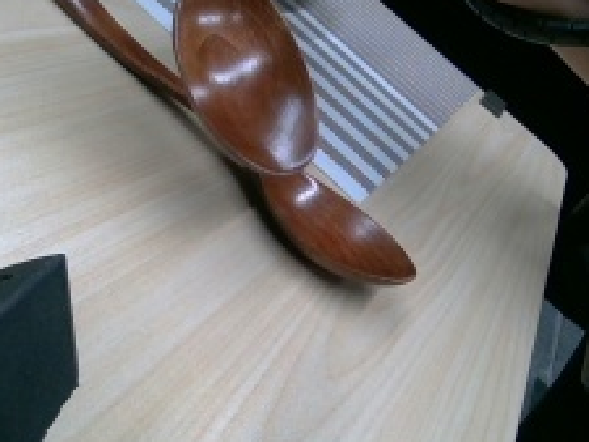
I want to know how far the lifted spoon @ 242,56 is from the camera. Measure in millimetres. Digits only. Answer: 186
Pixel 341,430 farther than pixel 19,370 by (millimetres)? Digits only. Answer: 93
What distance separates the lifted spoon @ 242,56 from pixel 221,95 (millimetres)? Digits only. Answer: 19
